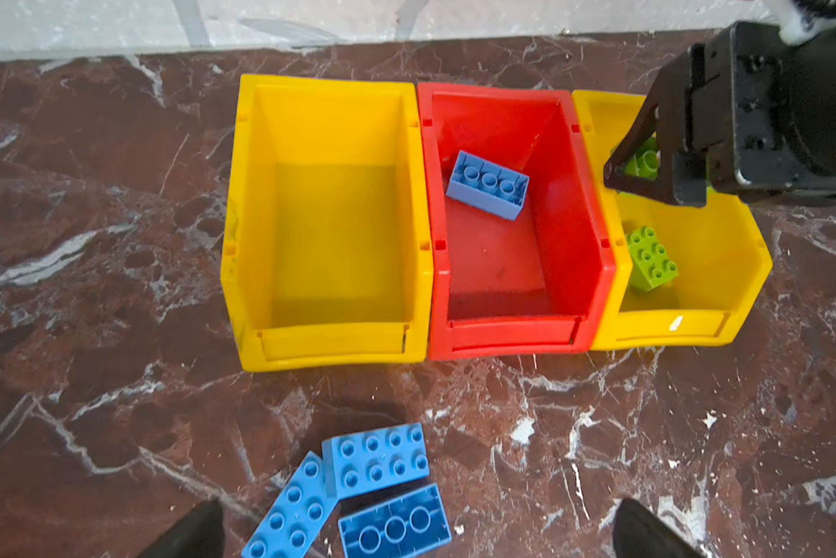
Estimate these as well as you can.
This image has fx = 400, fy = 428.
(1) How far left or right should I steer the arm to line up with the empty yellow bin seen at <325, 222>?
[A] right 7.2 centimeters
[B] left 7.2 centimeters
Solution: B
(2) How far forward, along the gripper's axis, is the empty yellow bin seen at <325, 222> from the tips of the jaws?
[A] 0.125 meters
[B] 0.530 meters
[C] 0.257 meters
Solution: C
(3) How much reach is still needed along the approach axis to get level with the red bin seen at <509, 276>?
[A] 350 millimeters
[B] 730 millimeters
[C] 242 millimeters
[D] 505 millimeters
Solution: C
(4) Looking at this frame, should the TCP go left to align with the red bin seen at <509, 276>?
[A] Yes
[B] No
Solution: B
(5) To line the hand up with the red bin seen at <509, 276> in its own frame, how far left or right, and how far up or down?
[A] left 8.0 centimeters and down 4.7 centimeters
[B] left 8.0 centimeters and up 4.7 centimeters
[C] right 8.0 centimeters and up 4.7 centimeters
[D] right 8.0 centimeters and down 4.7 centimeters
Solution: D
